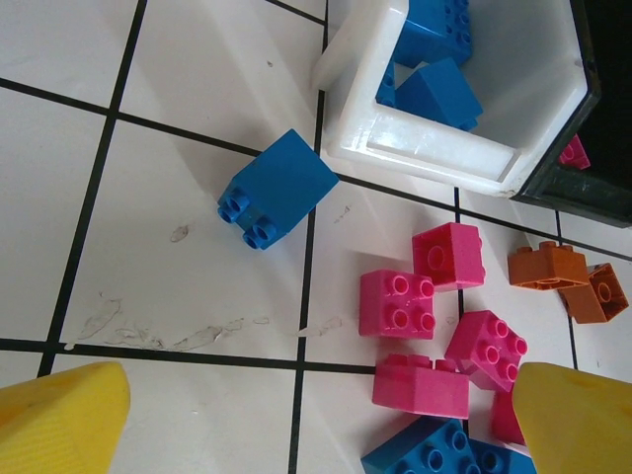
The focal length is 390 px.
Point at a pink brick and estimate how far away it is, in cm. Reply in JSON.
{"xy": [396, 298], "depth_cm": 18.8}
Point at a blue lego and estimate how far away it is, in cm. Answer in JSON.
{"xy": [275, 192], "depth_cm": 16.1}
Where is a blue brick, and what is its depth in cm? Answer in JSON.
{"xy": [437, 94], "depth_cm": 21.6}
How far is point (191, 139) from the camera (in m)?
0.184
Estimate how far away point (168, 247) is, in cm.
16.8
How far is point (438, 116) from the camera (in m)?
0.216
